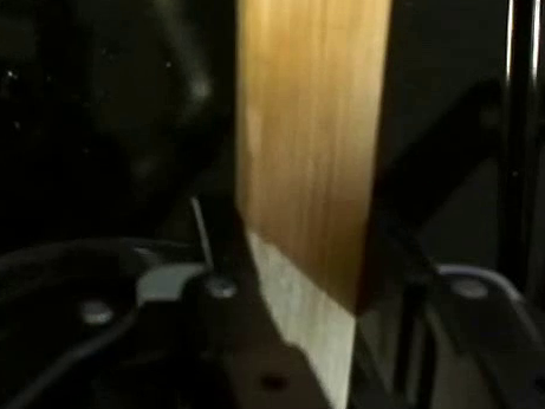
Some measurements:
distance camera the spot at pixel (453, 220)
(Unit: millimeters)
327

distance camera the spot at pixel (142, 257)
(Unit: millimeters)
281

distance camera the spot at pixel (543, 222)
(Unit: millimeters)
337

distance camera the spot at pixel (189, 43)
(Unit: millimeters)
282

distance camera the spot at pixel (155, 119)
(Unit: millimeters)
281

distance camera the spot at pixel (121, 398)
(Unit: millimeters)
117

